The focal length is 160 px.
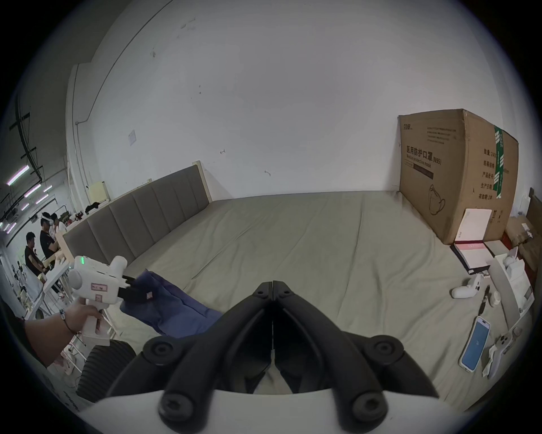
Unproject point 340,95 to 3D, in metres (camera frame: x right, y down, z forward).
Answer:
(0.419, -0.729, 0.724)

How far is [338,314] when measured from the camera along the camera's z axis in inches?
12.24

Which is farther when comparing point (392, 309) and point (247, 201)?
point (247, 201)

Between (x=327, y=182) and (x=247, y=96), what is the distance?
2.631ft

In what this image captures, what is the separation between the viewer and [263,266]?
519mm

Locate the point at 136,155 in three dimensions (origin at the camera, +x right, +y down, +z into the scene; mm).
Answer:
(-1735, -796, 1478)

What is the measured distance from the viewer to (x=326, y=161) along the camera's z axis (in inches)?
37.59

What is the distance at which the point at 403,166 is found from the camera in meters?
0.743

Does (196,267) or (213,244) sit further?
(213,244)

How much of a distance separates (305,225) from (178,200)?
0.897m

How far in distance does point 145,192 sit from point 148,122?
1110 millimetres

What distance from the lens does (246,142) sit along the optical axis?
41.60 inches

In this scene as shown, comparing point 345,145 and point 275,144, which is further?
point 275,144

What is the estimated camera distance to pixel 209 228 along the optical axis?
86.5cm

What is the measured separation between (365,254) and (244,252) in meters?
0.439

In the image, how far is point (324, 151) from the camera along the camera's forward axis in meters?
0.929

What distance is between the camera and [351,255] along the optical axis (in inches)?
18.69

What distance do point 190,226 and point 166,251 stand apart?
27.1 centimetres

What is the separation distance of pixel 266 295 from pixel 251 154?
112.3 cm

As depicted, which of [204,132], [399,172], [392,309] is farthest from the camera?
[204,132]

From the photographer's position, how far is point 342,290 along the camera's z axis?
36.9 cm

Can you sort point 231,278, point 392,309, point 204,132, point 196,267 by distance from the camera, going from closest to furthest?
point 392,309 → point 231,278 → point 196,267 → point 204,132

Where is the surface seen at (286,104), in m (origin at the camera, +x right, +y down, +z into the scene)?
(0.101, -0.711, 0.851)
